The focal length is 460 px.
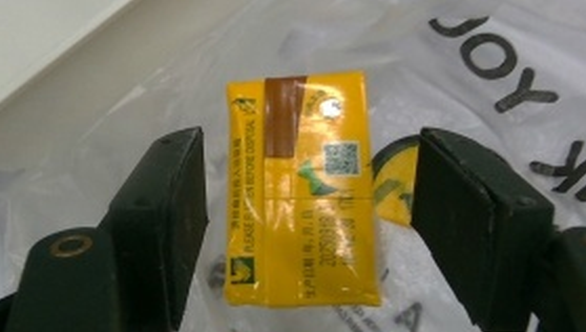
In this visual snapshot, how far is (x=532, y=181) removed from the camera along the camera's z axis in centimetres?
22.1

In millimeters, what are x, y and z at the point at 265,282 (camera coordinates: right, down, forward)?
(-7, 30, 117)

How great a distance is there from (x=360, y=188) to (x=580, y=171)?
0.151 m

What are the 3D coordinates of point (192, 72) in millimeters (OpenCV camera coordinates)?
(-42, -39, 189)

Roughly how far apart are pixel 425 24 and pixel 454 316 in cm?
14.6

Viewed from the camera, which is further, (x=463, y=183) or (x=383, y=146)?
(x=383, y=146)

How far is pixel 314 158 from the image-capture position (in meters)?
0.123

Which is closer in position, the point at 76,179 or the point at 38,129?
the point at 76,179

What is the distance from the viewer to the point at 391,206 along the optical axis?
22.4 cm

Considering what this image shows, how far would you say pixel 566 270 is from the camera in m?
0.066

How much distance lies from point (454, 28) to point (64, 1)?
225 mm

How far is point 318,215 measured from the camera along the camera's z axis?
119mm

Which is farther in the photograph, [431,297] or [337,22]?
[431,297]

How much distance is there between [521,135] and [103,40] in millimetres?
197

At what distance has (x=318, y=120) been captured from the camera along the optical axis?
0.126 m

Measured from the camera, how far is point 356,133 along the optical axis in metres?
0.124

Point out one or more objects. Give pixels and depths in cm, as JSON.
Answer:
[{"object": "yellow box", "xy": [299, 198], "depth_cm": 12.0}]

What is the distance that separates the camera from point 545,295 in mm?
72
